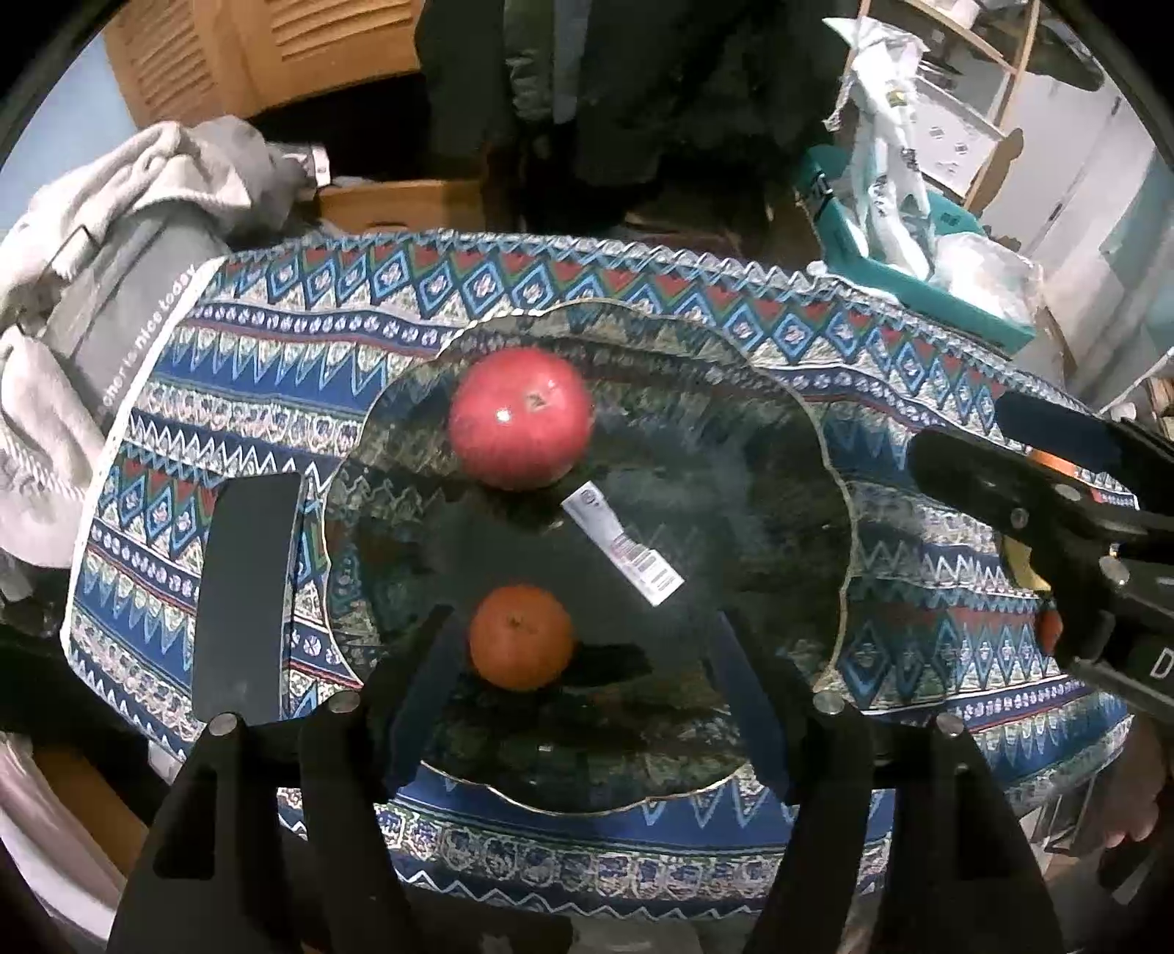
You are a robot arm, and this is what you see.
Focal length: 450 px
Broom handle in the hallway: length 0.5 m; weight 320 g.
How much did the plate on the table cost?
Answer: Can't tell from a photo.
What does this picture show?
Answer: A gripper's dark fingers reach over a scalloped dark plate holding a round red fruit, a small orange fruit and a white barcode label, on a blue patterned cloth in a cluttered room.
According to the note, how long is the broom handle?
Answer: The note gives the broom handle's length as 0.5 m.
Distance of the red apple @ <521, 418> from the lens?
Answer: approx. 19.4 centimeters
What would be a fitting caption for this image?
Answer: Two fruits and a paper label wait on a gold-edged plate beneath a gripper.
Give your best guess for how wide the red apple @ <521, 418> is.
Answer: approx. 6.8 centimeters
